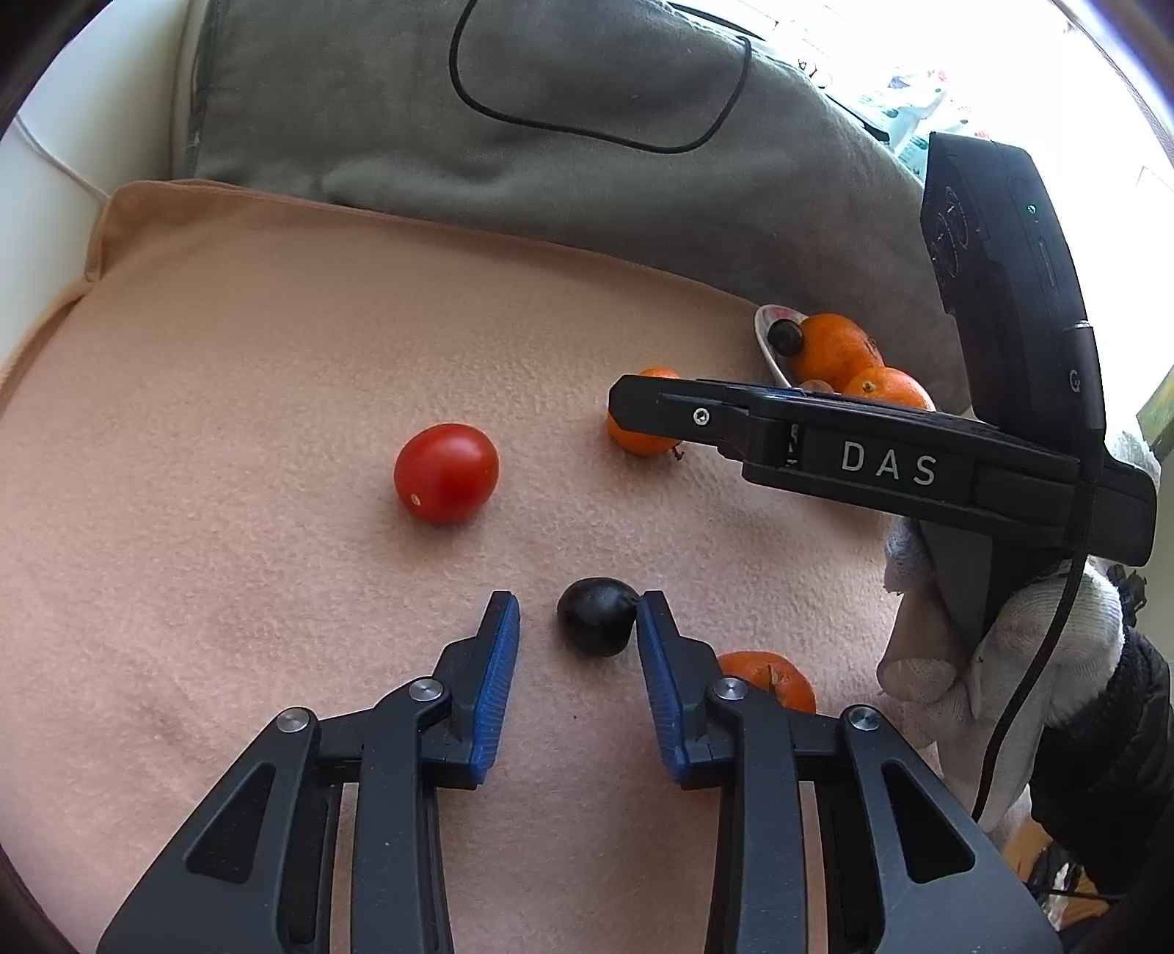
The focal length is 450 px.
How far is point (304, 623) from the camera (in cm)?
10.1
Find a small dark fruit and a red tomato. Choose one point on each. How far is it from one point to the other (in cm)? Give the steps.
Small dark fruit: at (596, 615), depth ≈ 12.1 cm
Red tomato: at (446, 474), depth ≈ 12.5 cm
Difference in the image plane ≈ 5.8 cm
Depth difference = 12.5 - 12.1 = 0.4 cm
Straight-line distance = √(difference in the image plane² + depth difference²) = √(5.8² + 0.4²) = 5.8 cm
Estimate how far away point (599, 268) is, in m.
0.265
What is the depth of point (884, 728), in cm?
6.0
